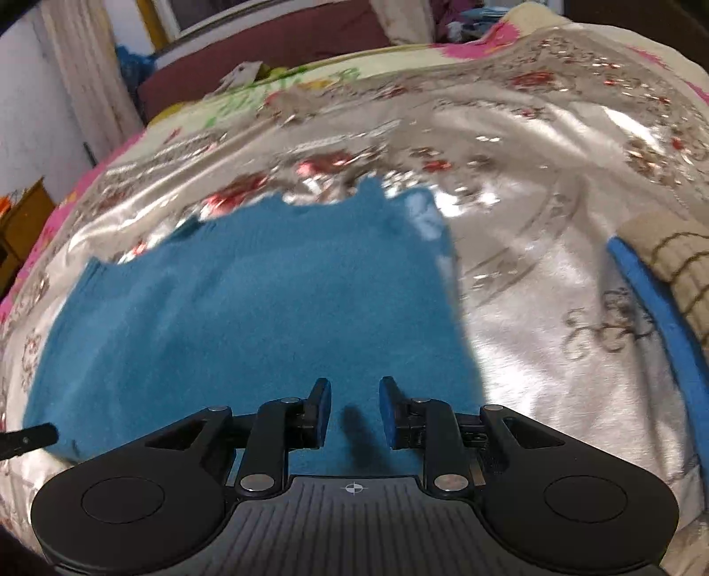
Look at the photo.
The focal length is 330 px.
### Along the viewing direction, how far away is the spot at (310,546)? Tell me briefly.
Maybe 4 centimetres.

### Along the viewing direction, how far away is the spot at (552,209)? Tell me briefly.
Maybe 26 centimetres.

### Along the viewing direction, how far away is the spot at (624,236)? Tell me briefly.
Maybe 20 centimetres.

### Along the viewing direction, how far away is the spot at (299,409)? Tell me briefly.
Maybe 10 centimetres.

### Along the viewing direction, how far away is the spot at (489,360)? Tell me briefly.
Maybe 20 centimetres.

